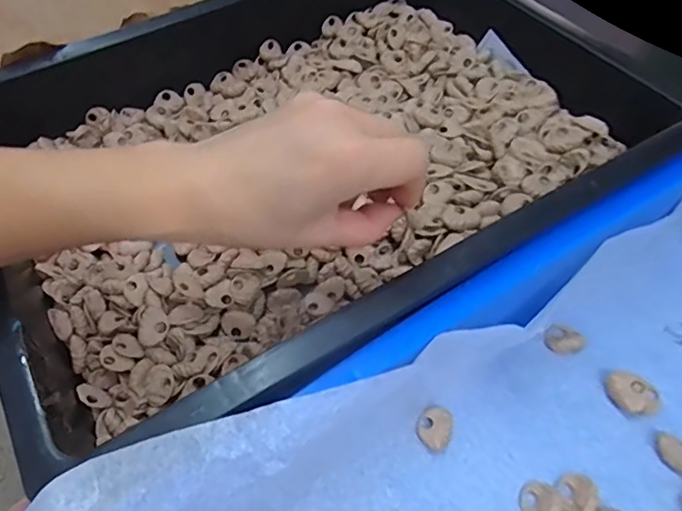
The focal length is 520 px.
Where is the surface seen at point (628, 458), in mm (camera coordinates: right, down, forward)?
(152, 109, 316)

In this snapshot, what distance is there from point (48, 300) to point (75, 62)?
17.0 centimetres

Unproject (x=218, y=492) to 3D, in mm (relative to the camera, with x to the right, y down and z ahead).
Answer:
(-53, 102, 224)

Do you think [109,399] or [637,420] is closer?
[109,399]

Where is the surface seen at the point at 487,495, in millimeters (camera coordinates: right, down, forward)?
(76, 128, 301)

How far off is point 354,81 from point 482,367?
0.237 meters

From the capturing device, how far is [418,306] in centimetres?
27.5

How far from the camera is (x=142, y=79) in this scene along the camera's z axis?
0.389m

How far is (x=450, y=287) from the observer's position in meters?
0.283

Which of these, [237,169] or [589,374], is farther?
[589,374]

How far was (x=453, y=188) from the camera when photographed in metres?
0.371

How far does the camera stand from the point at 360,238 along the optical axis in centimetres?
26.2

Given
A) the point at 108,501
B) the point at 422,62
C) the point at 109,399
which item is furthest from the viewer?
the point at 422,62

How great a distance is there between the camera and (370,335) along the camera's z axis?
265mm

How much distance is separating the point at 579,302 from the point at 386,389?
16.8cm

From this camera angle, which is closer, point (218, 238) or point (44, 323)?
point (218, 238)

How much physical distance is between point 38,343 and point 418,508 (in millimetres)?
235

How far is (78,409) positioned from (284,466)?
0.424 ft

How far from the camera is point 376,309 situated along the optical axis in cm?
26.4

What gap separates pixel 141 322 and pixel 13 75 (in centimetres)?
19.4

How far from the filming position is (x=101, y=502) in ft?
0.670

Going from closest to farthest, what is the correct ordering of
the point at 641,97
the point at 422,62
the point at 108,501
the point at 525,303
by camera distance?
the point at 108,501 < the point at 525,303 < the point at 641,97 < the point at 422,62

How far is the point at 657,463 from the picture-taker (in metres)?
0.315
